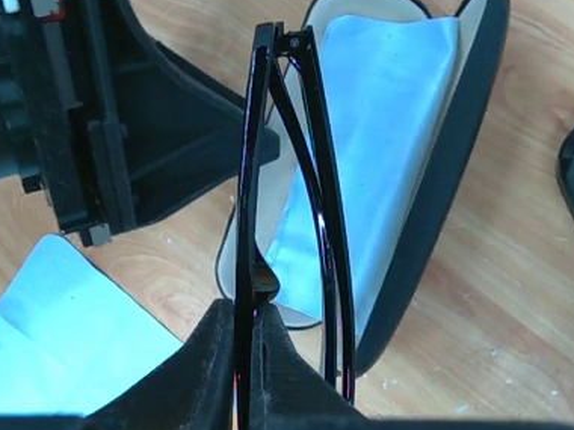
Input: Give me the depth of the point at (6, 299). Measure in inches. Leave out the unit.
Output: 12.8
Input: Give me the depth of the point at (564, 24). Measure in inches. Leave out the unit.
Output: 10.5
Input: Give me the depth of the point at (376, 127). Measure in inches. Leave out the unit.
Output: 10.5
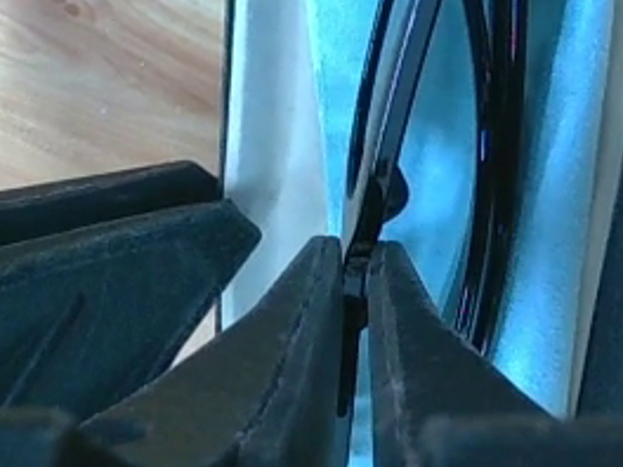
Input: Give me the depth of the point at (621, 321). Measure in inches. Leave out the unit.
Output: 4.4
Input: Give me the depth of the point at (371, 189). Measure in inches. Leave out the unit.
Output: 6.0
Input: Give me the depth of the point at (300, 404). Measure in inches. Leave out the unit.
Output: 3.7
